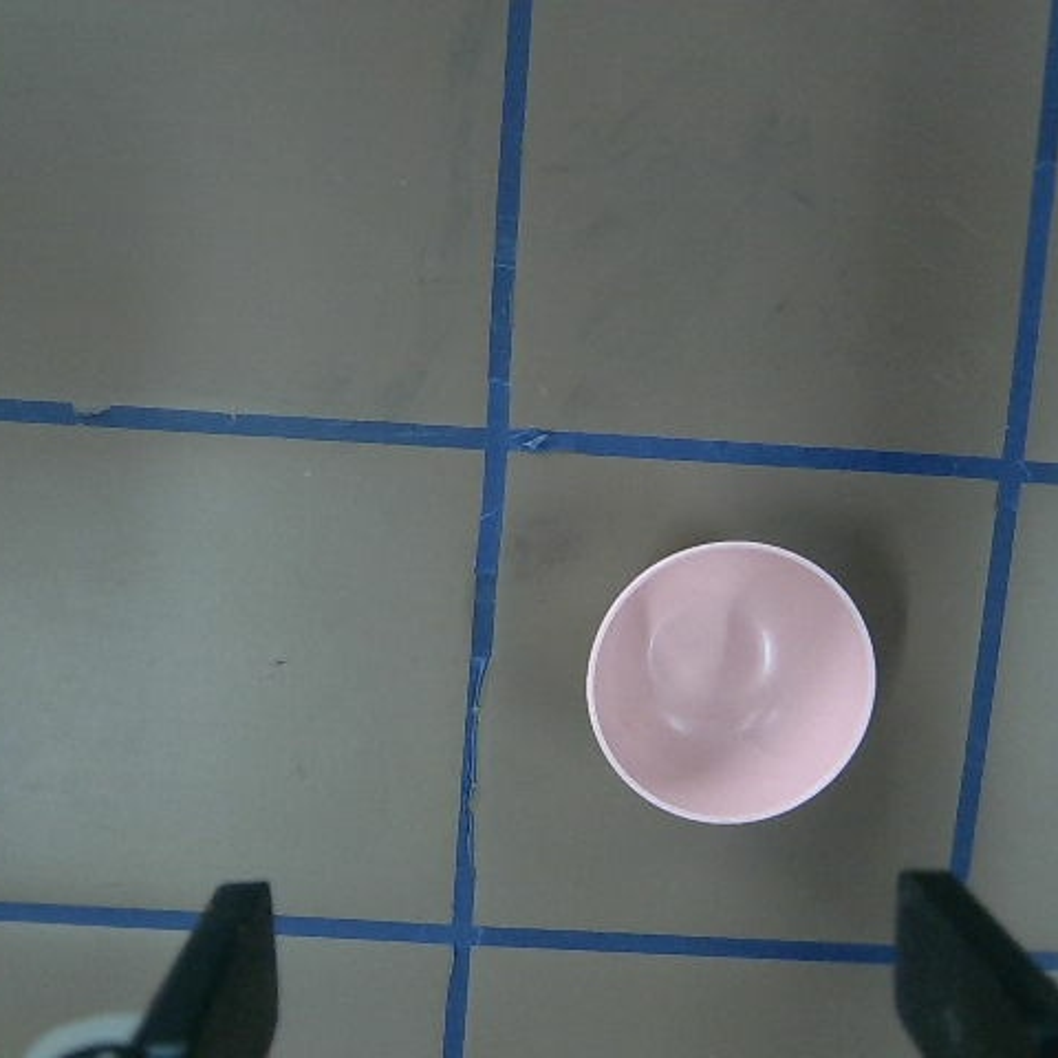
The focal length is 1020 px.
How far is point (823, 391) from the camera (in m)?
0.461
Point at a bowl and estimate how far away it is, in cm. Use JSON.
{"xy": [730, 673], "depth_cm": 47.5}
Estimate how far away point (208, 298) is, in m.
0.451
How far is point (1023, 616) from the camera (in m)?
0.475
